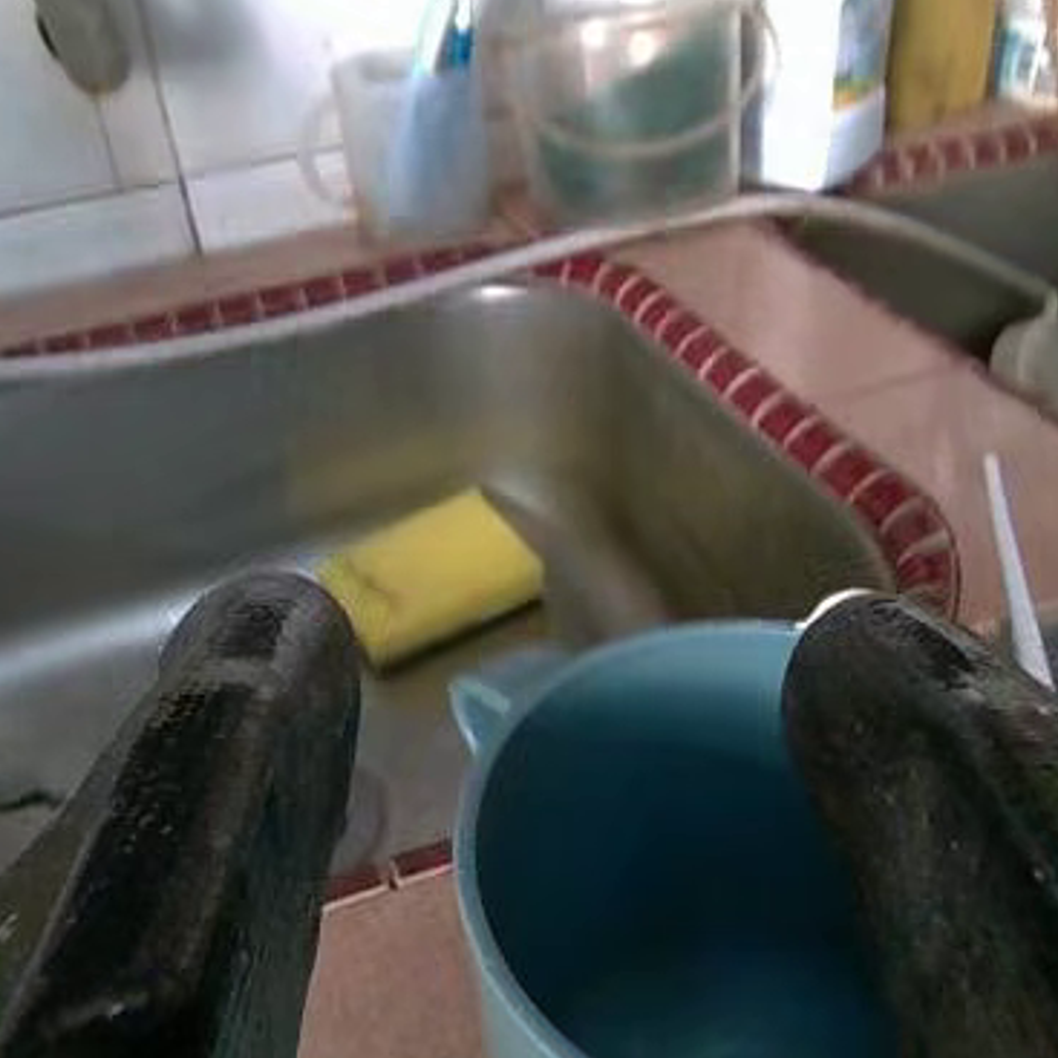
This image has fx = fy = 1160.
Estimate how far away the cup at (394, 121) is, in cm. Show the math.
True size ≈ 8.0 cm
Opposite edges: (394, 53), (394, 237)
Size in the image = 237 - 53 = 184 px
Distance = focal length * true size / size in the image = 1160 * 8.0 / 184 = 50.4 cm
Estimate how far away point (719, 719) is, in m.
0.180
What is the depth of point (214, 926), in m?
0.061
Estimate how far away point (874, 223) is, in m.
0.570
